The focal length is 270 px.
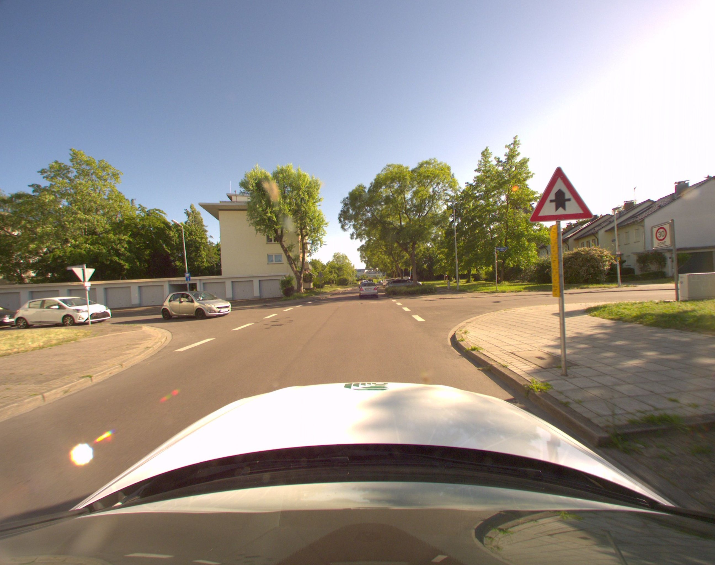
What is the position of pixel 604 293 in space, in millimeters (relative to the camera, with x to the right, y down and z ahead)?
(13963, 726, 15416)

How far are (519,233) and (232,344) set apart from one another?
28728mm

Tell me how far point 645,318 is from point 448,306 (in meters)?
7.63

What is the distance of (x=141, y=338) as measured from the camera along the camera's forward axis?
28.7 ft

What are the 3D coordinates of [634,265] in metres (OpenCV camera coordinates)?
(31.24, -1.74, 30.78)

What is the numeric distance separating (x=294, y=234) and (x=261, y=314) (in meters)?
24.7

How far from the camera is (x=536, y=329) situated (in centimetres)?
664

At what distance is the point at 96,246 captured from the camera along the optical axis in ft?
94.6

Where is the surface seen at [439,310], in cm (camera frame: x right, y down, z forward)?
(362, 135, 1253)

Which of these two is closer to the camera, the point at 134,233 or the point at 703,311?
the point at 703,311

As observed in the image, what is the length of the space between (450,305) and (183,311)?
13.9 m

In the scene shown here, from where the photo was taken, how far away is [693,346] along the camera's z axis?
439 centimetres

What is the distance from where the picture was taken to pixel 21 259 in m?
33.2

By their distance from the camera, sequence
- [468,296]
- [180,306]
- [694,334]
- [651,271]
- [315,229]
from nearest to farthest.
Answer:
1. [694,334]
2. [180,306]
3. [468,296]
4. [651,271]
5. [315,229]

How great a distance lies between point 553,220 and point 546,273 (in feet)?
89.8

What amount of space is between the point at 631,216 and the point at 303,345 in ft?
150

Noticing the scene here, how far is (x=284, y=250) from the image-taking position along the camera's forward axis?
33.1 meters

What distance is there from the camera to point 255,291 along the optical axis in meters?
30.7

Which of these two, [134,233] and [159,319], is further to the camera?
[134,233]

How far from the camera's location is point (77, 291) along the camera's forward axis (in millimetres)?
27038

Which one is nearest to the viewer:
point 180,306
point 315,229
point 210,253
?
point 180,306

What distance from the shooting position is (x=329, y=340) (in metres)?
7.09

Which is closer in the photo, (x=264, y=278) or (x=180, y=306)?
(x=180, y=306)
